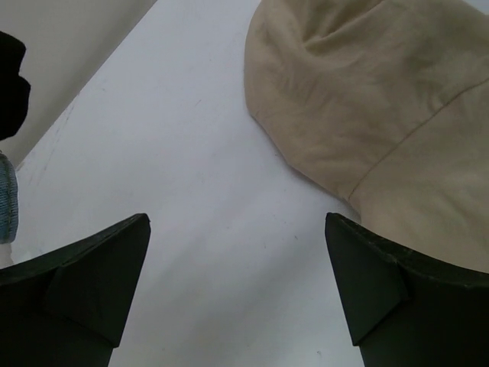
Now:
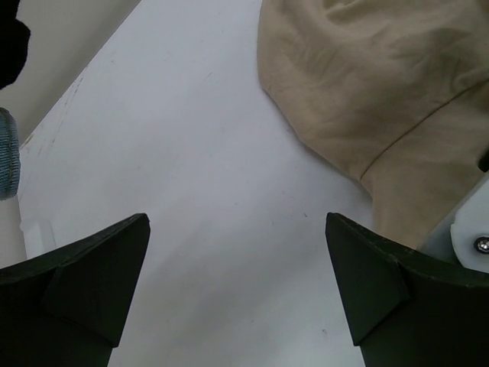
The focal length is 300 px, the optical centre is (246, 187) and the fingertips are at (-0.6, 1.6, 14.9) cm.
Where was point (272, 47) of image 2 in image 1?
[258, 76]
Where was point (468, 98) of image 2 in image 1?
[445, 114]
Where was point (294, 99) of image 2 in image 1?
[281, 125]
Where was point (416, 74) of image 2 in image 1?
[393, 97]
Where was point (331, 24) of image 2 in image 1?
[311, 55]
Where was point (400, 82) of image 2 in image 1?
[378, 106]
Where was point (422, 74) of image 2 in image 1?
[399, 97]
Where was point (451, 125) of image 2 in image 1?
[431, 144]
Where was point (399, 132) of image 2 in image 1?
[383, 153]
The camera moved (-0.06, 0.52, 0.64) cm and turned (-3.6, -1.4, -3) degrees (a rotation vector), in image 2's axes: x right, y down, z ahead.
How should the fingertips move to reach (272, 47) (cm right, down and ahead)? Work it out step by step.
In image 1: (258, 76)
Lens distortion: small
Corrected for the turn = (258, 76) rotated by (3.6, 1.4, 3) degrees = (272, 55)
Parallax in y = 55 - 47 = 8 px, too small to triangulate
Depth ≈ 29.9 cm
Right of the camera = (x - centre x) * depth / focal length = (272 - 246) * 29.9 / 300 = 2.6 cm
Down from the camera = (y - centre y) * depth / focal length = (47 - 187) * 29.9 / 300 = -14.0 cm
From the fingertips = (right, down, depth) - fingertips = (2.6, -14.0, 29.9) - (-0.6, 1.6, 14.9) = (3.2, -15.6, 15.0) cm
Between the fingers? no
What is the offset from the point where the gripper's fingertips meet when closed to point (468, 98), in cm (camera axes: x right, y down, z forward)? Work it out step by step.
In image 1: (445, 114)
Lens distortion: small
Corrected for the turn = (445, 114) rotated by (3.6, 1.4, 3) degrees = (463, 103)
Parallax in x = 463 - 468 = -5 px, too small to triangulate
Depth ≈ 20.0 cm
Right of the camera ≈ 15.0 cm
Down from the camera ≈ -6.1 cm
From the fingertips = (right, down, depth) - fingertips = (15.0, -6.1, 20.0) - (-0.6, 1.6, 14.9) = (15.6, -7.7, 5.1) cm
Between the fingers? no
